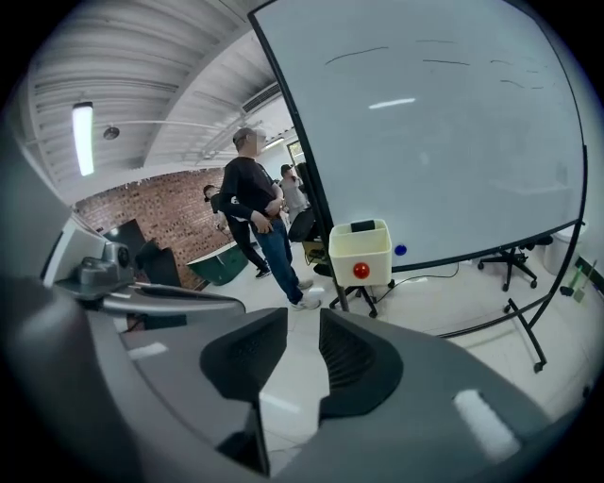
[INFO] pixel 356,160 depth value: 0.26 meters
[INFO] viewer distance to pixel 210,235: 2.74 meters
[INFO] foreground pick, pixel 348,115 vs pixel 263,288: Pixel 348,115
